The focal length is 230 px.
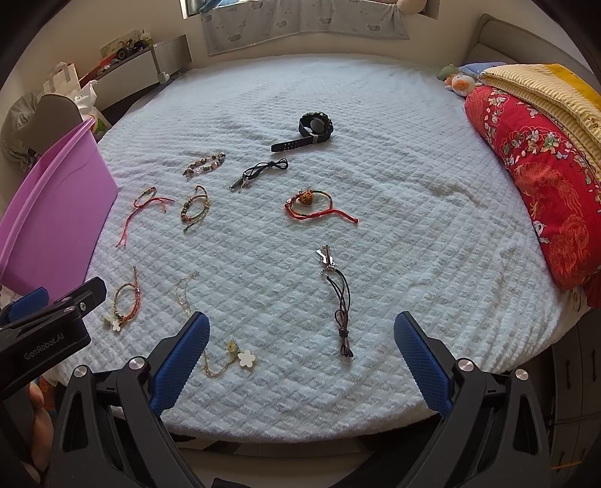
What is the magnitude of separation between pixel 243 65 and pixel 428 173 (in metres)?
1.04

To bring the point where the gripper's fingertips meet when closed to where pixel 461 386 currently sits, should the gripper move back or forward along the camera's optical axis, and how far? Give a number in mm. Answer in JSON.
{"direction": "back", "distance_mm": 72}

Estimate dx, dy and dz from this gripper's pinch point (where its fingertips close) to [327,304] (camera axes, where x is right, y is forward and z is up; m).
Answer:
(0.027, 0.125, -0.017)

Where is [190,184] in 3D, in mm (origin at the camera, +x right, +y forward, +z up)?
(-197, 362, 128)

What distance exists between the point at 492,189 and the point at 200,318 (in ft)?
1.79

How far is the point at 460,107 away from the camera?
23.11 inches

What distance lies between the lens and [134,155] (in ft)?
1.45

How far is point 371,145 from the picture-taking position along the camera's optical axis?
0.41m

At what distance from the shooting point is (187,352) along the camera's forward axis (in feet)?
0.29

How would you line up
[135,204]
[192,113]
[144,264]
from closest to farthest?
[144,264]
[135,204]
[192,113]

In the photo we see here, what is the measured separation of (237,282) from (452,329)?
27.0 centimetres

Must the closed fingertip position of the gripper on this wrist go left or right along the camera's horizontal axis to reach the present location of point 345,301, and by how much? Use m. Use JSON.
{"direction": "right", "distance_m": 0.048}

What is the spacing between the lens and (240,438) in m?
0.18

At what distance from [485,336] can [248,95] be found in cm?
78.6

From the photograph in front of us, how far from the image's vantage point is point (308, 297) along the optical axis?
258mm

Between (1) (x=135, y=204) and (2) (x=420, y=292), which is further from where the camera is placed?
(1) (x=135, y=204)

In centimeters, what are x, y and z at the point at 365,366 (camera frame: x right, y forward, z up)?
(6.7, 21.7, -11.6)

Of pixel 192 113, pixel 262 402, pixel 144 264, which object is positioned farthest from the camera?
pixel 192 113

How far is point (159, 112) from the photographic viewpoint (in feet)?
1.89

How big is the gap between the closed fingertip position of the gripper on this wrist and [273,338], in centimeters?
12.2

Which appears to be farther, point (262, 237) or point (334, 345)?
point (262, 237)

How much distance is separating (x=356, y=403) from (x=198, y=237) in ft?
0.95

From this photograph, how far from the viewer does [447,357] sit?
73 millimetres

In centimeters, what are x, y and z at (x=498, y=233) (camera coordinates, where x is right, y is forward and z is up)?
(34.8, 29.7, 4.1)

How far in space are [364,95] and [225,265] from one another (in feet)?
2.09

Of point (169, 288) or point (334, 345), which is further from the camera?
point (169, 288)

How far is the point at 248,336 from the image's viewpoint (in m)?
0.24
